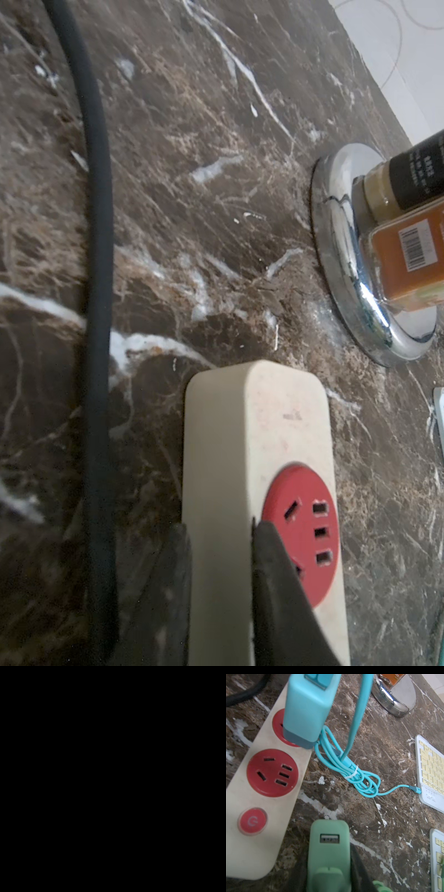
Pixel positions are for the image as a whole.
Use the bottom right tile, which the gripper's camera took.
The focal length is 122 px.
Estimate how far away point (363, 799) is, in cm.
16.7
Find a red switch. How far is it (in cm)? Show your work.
Location: (252, 821)
Endpoints: (247, 810), (258, 832)
Size in pixels = √((258 − 247)² + (832 − 810)²) = 25 px
True size ≈ 1.6 cm
Distance from the camera = focal length × true size / size in pixels = 122 × 1.6 / 25 = 7.8 cm
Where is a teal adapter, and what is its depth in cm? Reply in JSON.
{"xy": [306, 711], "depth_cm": 7.1}
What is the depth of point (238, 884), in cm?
9.3
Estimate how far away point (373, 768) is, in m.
0.191
